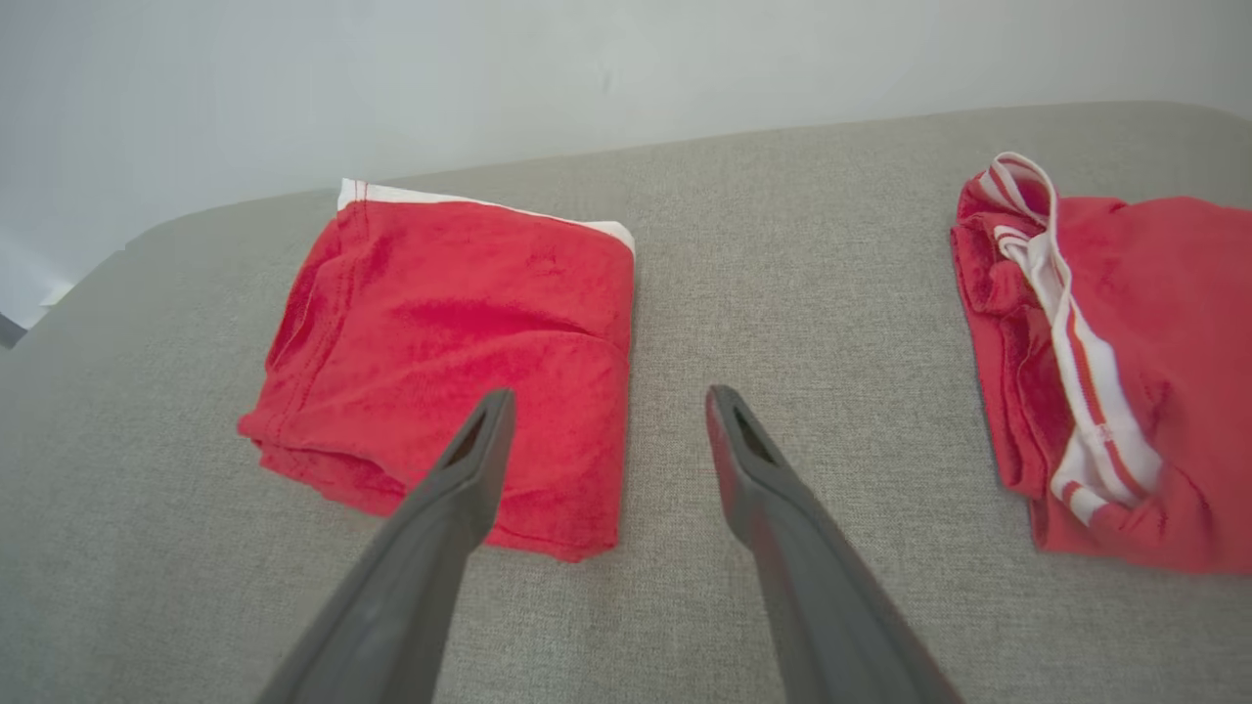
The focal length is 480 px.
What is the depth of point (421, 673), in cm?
6.3
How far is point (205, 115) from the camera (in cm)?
56.1
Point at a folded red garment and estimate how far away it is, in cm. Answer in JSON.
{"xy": [451, 322], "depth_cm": 20.8}
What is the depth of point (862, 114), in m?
0.480
